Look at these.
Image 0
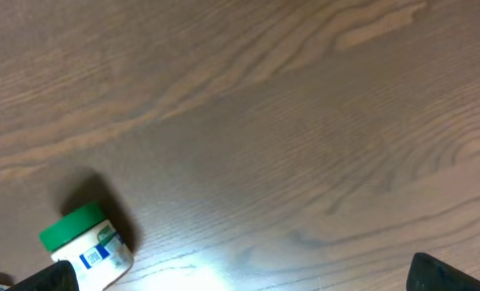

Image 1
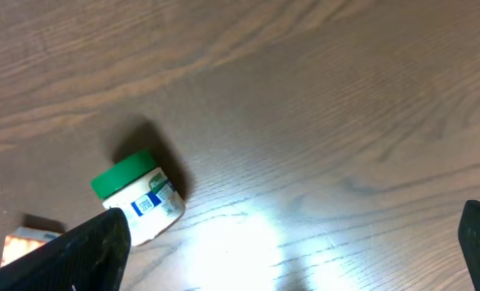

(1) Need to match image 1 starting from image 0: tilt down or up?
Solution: Down
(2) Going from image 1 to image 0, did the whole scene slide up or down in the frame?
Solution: Down
